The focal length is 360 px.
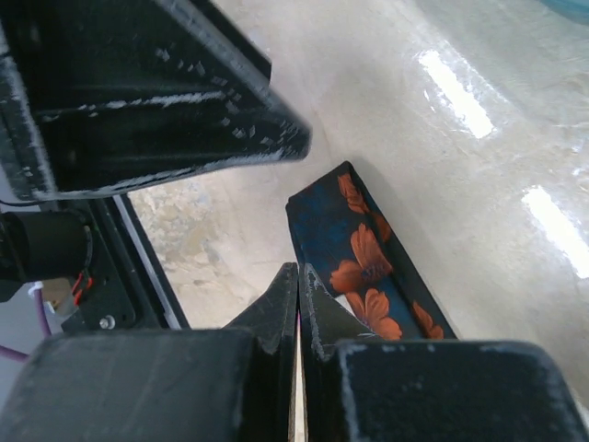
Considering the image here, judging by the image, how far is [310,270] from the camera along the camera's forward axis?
13.7 centimetres

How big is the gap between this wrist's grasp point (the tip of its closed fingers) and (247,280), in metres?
0.14

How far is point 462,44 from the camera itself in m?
0.21

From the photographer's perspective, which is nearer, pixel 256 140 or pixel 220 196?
pixel 256 140

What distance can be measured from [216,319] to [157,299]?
71 mm

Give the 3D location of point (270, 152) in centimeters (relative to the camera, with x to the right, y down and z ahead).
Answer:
(-1.1, -2.5, 12.3)

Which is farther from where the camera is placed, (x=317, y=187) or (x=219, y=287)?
(x=219, y=287)

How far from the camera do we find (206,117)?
11.0cm

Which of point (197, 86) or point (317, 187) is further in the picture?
point (317, 187)

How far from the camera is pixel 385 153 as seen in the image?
22.9cm

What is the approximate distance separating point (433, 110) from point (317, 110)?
76mm

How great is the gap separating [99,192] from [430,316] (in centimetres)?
18.5

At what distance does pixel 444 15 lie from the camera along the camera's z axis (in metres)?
0.21

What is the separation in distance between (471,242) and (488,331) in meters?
0.05

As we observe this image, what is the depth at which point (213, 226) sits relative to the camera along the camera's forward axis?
29.3 centimetres

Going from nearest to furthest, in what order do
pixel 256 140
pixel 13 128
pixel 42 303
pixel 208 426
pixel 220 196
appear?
pixel 208 426, pixel 13 128, pixel 256 140, pixel 220 196, pixel 42 303

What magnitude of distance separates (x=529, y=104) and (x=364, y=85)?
95 mm

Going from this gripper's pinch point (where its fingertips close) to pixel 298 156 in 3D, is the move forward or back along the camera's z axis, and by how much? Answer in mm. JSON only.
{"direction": "back", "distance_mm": 21}

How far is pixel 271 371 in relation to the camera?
4.4 centimetres

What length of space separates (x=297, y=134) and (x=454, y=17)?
154 millimetres

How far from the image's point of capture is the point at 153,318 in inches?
12.68

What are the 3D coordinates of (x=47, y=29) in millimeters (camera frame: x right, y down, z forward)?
(-61, -47, 85)

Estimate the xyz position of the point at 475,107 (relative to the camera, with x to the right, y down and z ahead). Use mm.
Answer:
(99, -68, 205)

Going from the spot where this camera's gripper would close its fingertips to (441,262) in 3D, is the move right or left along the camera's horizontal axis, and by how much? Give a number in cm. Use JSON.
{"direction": "right", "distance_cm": 8.5}

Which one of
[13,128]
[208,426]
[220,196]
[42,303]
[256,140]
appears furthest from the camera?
[42,303]

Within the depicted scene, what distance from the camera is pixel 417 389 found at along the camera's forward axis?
0.03 m

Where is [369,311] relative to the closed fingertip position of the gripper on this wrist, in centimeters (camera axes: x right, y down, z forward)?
(4.3, 3.4, 7.4)
